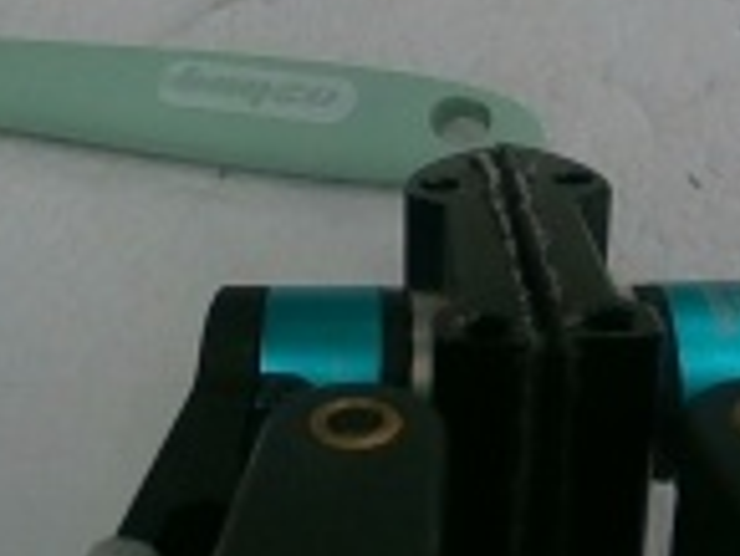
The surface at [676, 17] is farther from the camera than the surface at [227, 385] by 2.4 inches.
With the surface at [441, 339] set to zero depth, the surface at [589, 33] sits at 2.6 inches.
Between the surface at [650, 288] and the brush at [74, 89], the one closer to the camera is the surface at [650, 288].
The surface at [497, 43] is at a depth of 5.6 inches.
